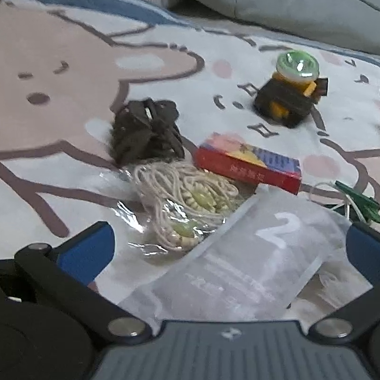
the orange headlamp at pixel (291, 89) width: 6.3 centimetres
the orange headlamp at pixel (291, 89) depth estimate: 40.4 centimetres
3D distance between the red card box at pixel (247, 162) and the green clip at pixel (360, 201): 10.7 centimetres
